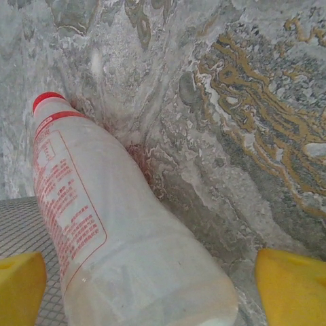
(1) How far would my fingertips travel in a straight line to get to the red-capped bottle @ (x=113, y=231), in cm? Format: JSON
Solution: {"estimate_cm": 2.0}
